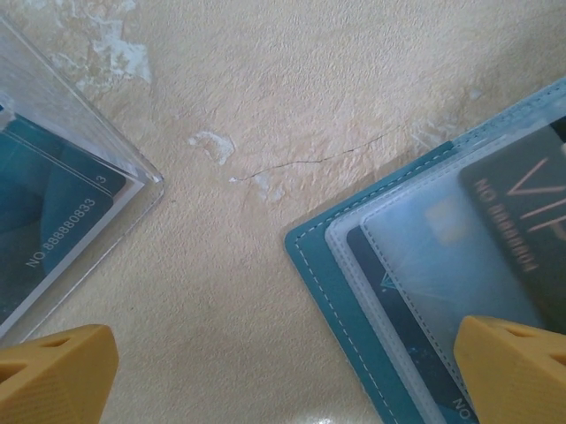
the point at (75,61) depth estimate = 11.8 centimeters
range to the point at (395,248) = 9.6 centimeters
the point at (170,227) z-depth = 11.2 centimeters
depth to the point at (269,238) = 10.9 centimeters
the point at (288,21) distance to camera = 11.2 centimeters
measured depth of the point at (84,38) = 11.8 centimeters
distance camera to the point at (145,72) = 11.5 centimeters
